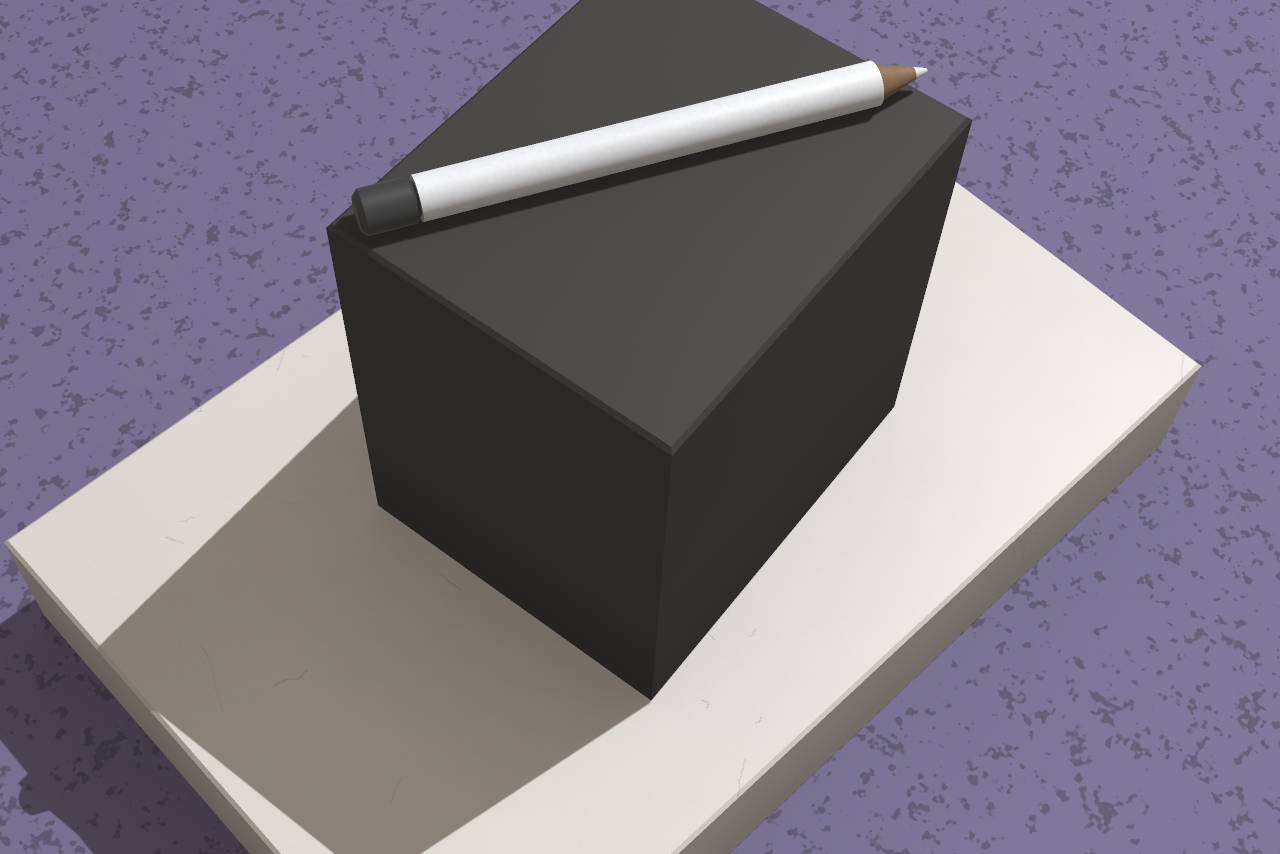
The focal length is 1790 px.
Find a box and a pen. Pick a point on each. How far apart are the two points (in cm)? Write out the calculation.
Box: at (644, 325), depth ≈ 27.9 cm
Pen: at (625, 145), depth ≈ 29.0 cm
Difference in the image plane ≈ 3.0 cm
Depth difference = 29.0 - 27.9 = 1.1 cm
Distance = √(difference in the image plane² + depth difference²) = √(3.0² + 1.1²) = 3.2 cm
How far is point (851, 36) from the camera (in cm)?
48.8
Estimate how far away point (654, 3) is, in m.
0.32
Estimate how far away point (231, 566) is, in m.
0.36
